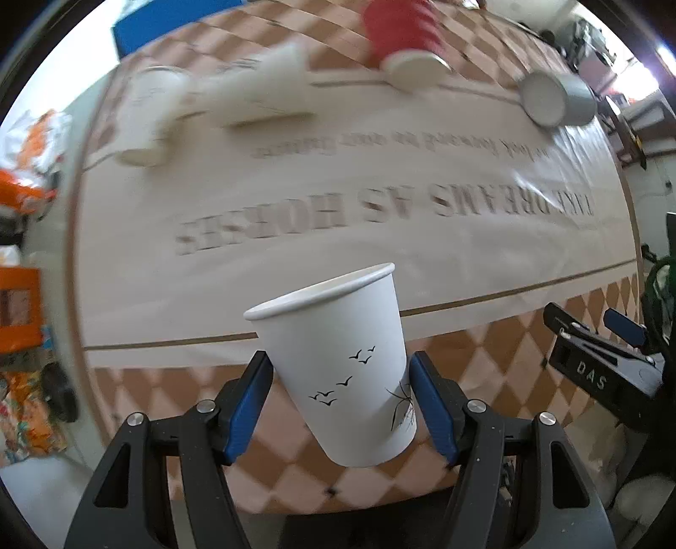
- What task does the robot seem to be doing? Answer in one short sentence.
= It seems to be picking up or moving a paper cup over a table.
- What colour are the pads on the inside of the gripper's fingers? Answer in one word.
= Blue
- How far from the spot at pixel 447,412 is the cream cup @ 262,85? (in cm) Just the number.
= 22.5
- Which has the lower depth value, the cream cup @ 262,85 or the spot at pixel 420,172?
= cream cup @ 262,85
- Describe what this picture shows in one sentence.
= A black gripper with blue pads holds a white paper cup with bird drawings above a table with a checked and printed cover, where several other cups lie or stand near the far edge.
